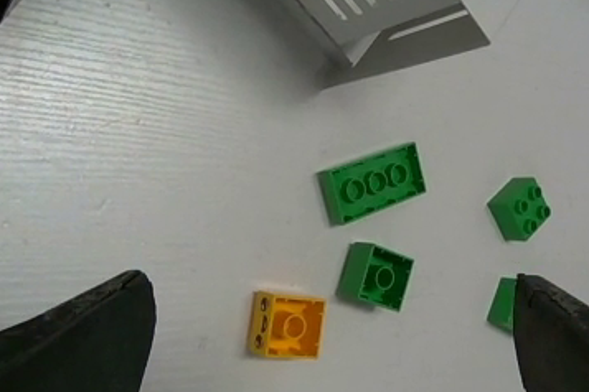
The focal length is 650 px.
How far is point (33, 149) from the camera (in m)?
0.28
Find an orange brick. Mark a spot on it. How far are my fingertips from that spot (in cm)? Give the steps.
Where the fingertips would meet: pixel (330, 288), depth ≈ 14.9 cm
Orange brick: pixel (288, 325), depth ≈ 34.2 cm
Forward = object depth − fingertip depth = 34.2 − 14.9 = 19.3 cm
Right of the fingertips ≈ -3.0 cm
Down from the fingertips ≈ 4.1 cm
Total distance = √(forward² + right² + down²) = √(19.3² + (-3.0)² + 4.1²) = 20.0 cm
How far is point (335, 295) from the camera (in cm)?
37.2
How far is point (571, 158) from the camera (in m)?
0.49
